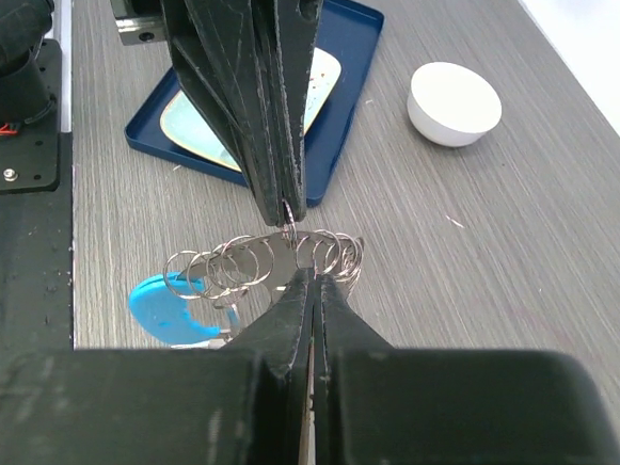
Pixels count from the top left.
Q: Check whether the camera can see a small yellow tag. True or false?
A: false
Q: Give a pixel on the blue tray, and its distance along the optical axis in m.
A: column 344, row 39, 0.566m
